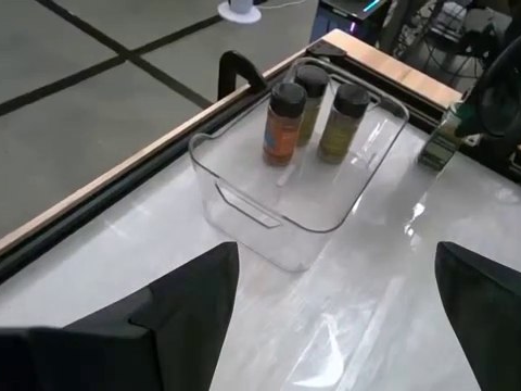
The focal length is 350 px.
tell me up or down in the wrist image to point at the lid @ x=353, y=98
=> That's a move up.
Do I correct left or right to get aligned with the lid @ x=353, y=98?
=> For the lid @ x=353, y=98, it's right.
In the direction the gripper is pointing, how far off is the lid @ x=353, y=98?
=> Approx. 36.0 centimeters.
